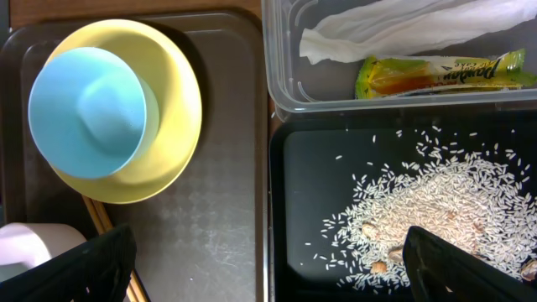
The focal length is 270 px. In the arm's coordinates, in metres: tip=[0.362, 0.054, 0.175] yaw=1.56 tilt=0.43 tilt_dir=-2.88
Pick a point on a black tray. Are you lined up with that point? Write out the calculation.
Black tray: pixel (312, 184)
Spot straight below the gripper: (288, 181)
Offset right in the image: about 0.024 m
Offset up in the image: about -0.003 m
Image right, in the arm's axes = (cos(yaw), sin(yaw)) = (cos(1.56), sin(1.56)) = (0.011, 1.000)
Image up, in the arm's axes = (-sin(yaw), cos(yaw)) = (-1.000, 0.011)
Move = offset right * image right + offset up * image up = 0.024 * (0.011, 1.000) + (-0.003) * (-1.000, 0.011) = (0.003, 0.024) m
Goal = tip + move = (0.362, 0.054) + (0.003, 0.024) = (0.365, 0.078) m
Length of the move = sqrt(0.003^2 + 0.024^2) = 0.024 m
Lined up (within 0.02 m)? 0.024 >= 0.02, so no
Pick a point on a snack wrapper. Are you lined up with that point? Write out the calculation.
Snack wrapper: pixel (394, 75)
Spot straight below the gripper: (288, 181)
Offset right in the image: about 0.094 m
Offset up in the image: about 0.098 m
Image right, in the arm's axes = (cos(yaw), sin(yaw)) = (cos(1.56), sin(1.56)) = (0.011, 1.000)
Image up, in the arm's axes = (-sin(yaw), cos(yaw)) = (-1.000, 0.011)
Move = offset right * image right + offset up * image up = 0.094 * (0.011, 1.000) + 0.098 * (-1.000, 0.011) = (-0.097, 0.095) m
Goal = tip + move = (0.362, 0.054) + (-0.097, 0.095) = (0.265, 0.149) m
Length of the move = sqrt((-0.097)^2 + 0.095^2) = 0.136 m
Lined up (within 0.02 m)? 0.136 >= 0.02, so no
